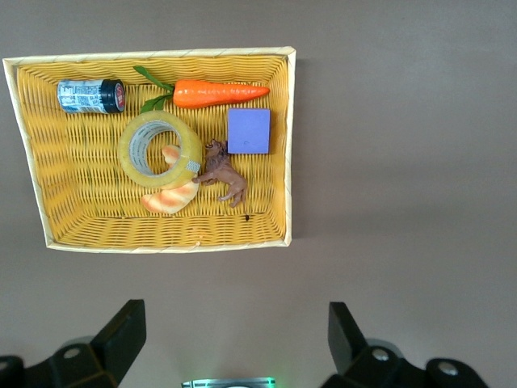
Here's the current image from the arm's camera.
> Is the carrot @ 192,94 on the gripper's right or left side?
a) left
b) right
a) left
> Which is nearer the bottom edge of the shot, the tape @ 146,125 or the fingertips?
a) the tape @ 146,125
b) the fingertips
b) the fingertips
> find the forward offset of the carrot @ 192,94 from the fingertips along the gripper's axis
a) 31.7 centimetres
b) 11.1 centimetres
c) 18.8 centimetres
a) 31.7 centimetres
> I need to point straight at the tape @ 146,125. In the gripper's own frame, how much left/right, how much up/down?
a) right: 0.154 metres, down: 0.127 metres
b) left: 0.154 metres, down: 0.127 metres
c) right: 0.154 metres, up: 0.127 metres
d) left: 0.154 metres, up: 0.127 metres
d) left: 0.154 metres, up: 0.127 metres
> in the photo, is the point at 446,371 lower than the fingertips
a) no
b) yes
b) yes
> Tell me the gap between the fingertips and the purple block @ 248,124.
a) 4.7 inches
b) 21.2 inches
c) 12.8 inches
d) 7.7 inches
c) 12.8 inches
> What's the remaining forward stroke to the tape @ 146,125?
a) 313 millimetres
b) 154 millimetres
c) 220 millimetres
a) 313 millimetres
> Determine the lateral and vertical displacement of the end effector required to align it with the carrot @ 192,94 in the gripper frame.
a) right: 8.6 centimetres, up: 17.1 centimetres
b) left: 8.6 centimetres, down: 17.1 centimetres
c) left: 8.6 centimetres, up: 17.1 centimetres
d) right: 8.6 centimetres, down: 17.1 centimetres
c) left: 8.6 centimetres, up: 17.1 centimetres
